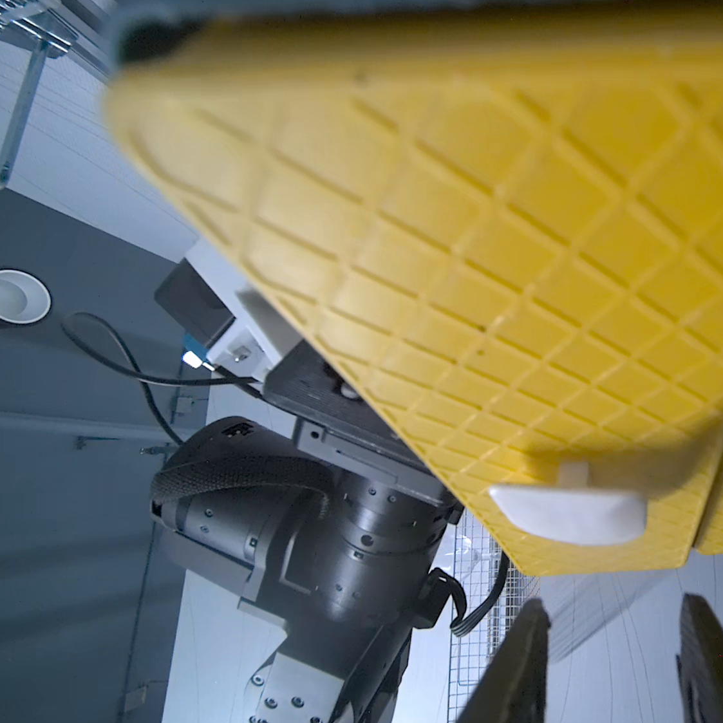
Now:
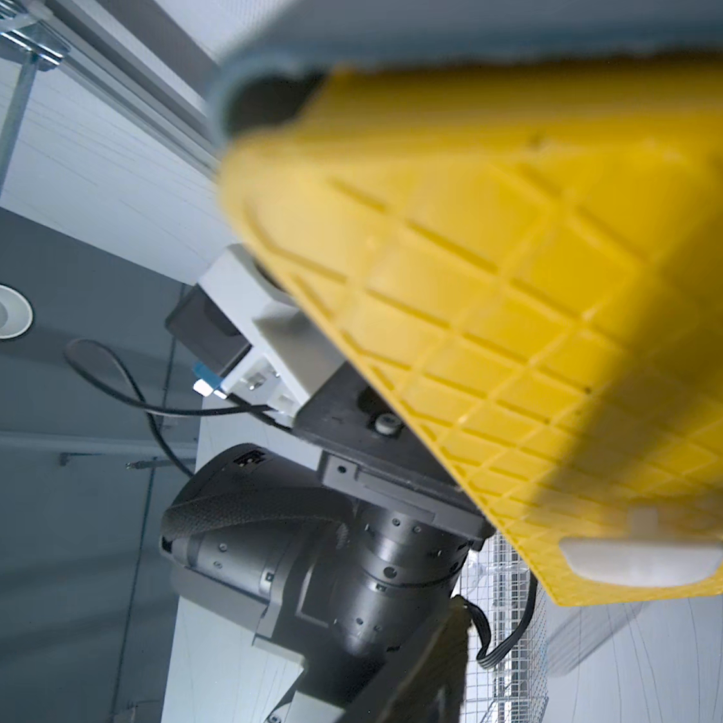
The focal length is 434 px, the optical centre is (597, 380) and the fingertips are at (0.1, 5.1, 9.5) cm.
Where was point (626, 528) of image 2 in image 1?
[557, 482]
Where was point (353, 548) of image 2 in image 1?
[334, 518]
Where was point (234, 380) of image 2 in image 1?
[219, 351]
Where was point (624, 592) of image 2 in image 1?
[573, 554]
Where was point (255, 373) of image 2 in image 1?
[239, 345]
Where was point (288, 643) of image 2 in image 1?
[271, 607]
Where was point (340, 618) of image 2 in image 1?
[322, 585]
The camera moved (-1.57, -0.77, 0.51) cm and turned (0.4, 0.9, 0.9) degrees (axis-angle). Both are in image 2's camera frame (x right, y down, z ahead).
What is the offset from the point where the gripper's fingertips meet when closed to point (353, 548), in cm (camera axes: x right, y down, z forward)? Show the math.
In image 1: (334, 518)
Lens distortion: small
Corrected for the turn = (334, 518) rotated by (-0.4, -0.9, -0.9) degrees = (326, 527)
Parallax in x = 326 - 353 = -27 px
Pixels from centre = 326 - 597 = -271 px
Depth = (focal length * move right - pixels from centre * move ahead) / parallax = (434 * (-1.57) - (-271) * 0.51) / (-27) = (-681.38 - (-138.21)) / (-27) = -543.17 / (-27) = 20.1 cm
Right of the camera: about -11.4 cm
Down from the camera: about 7.3 cm
Offset = (right, down, depth) - fingertips = (-11.4, 7.3, 20.1) - (0.1, 5.1, 9.5) = (-11.5, 2.2, 10.6) cm
Between the fingers? no
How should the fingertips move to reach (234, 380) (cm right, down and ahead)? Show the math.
In image 1: (219, 351)
Lens distortion: small
Corrected for the turn = (219, 351) rotated by (-0.4, -0.9, -0.9) degrees = (207, 360)
Parallax in x = 207 - 234 = -27 px
Pixels from centre = 207 - 597 = -390 px
Depth = (focal length * move right - pixels from centre * move ahead) / parallax = (434 * (-1.57) - (-390) * 0.51) / (-27) = (-681.38 - (-198.9)) / (-27) = -482.48 / (-27) = 17.9 cm
Right of the camera = (x - centre x) * depth / focal length = (234 - 597) * 17.9 / 434 = -15.0 cm
Down from the camera = (y - centre y) * depth / focal length = (380 - 380) * 17.9 / 434 = 0.0 cm
Offset = (right, down, depth) - fingertips = (-15.0, 0.0, 17.9) - (0.1, 5.1, 9.5) = (-15.1, -5.1, 8.4) cm
Between the fingers? no
